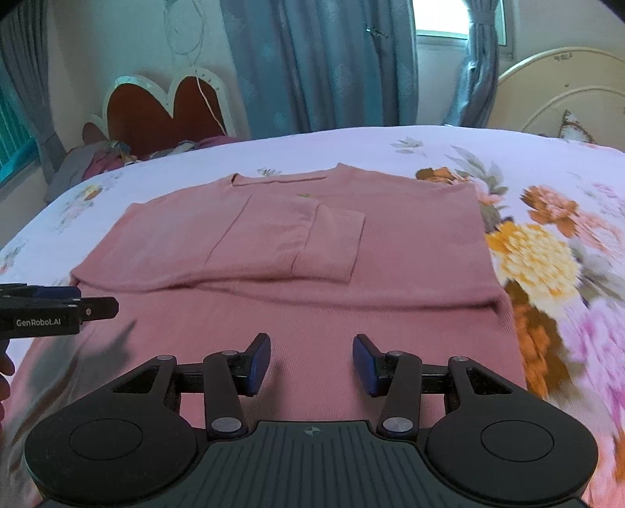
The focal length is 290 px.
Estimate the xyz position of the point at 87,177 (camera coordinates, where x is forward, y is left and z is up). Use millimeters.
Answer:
(1293, 1330, 550)

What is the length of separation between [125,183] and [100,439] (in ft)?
2.383

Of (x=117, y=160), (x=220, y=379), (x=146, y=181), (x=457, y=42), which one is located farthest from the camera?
(x=117, y=160)

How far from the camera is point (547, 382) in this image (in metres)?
0.145

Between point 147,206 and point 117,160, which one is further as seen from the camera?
point 117,160

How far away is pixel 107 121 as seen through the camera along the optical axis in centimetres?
149.7

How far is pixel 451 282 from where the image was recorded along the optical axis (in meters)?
0.223

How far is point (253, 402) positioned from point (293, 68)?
4.612 ft

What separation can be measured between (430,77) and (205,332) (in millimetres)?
1404

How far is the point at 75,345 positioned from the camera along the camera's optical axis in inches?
9.01

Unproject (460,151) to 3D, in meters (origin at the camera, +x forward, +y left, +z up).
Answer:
(0.400, -0.243, 0.193)

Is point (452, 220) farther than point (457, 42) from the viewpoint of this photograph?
No

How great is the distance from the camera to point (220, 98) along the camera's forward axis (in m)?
1.321

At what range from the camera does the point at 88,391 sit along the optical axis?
18.9 cm

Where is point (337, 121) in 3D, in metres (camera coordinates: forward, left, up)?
(1.265, -0.130, 0.712)

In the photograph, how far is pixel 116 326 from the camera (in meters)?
0.243

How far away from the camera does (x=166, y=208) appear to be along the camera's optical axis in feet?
1.353

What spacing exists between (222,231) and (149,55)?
1.757m

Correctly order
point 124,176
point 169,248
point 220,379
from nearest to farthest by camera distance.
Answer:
point 220,379
point 169,248
point 124,176

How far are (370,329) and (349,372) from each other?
38mm

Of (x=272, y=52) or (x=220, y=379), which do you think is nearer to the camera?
(x=220, y=379)

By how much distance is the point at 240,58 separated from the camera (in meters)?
1.111

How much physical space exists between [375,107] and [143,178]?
3.418 ft
